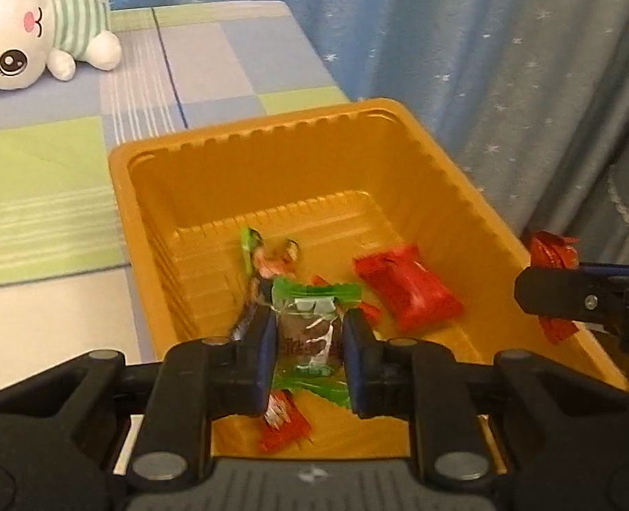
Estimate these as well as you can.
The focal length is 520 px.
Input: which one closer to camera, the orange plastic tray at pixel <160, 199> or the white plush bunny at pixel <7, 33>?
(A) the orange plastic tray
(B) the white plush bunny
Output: A
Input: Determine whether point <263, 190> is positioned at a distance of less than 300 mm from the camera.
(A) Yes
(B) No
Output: B
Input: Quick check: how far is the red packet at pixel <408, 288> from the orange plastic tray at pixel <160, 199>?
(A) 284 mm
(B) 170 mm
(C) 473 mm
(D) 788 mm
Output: B
